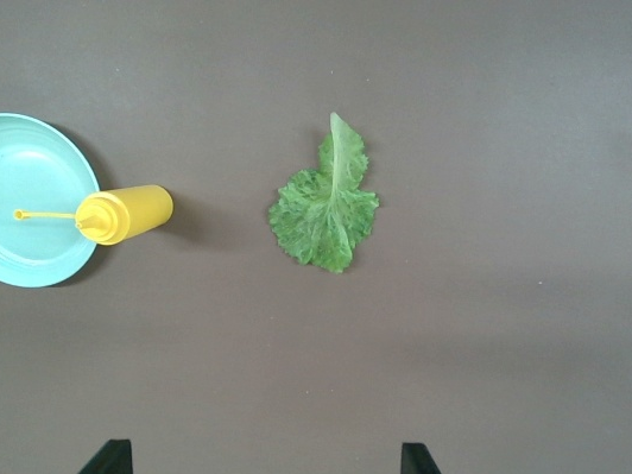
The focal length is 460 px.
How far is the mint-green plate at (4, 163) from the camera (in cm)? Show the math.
Physical span ≈ 19.8 cm
Opposite edges: (11, 283), (18, 114)
Span in pixels = √((18 − 11)² + (283 − 114)²) = 169 px
Distance = focal length × physical span / span in pixels = 460 × 19.8 / 169 = 53.9 cm
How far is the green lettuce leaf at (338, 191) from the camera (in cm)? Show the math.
Physical span ≈ 14.2 cm
Opposite edges: (293, 256), (365, 154)
Span in pixels = √((365 − 293)² + (256 − 154)²) = 125 px
Distance = focal length × physical span / span in pixels = 460 × 14.2 / 125 = 52.3 cm
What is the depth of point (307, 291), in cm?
56.4
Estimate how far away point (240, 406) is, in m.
0.609
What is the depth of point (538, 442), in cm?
60.1
